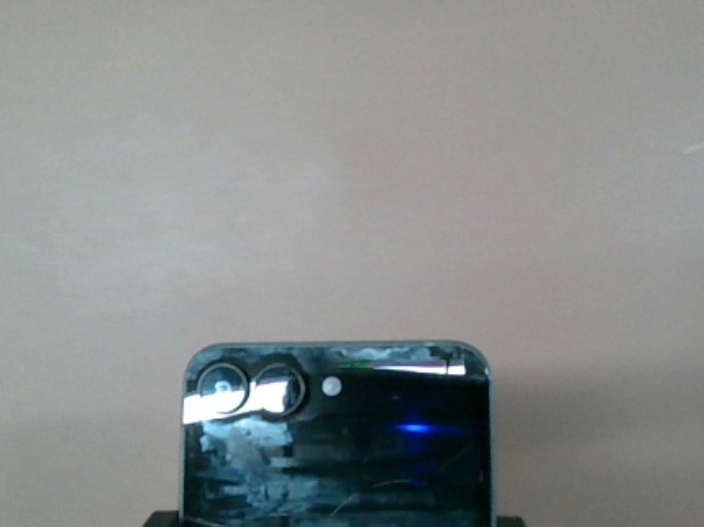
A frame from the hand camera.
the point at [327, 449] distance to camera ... 6 inches
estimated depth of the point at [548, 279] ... 13 inches
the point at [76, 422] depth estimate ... 13 inches
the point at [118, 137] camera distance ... 13 inches
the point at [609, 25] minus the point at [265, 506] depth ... 8 inches
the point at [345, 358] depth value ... 6 inches
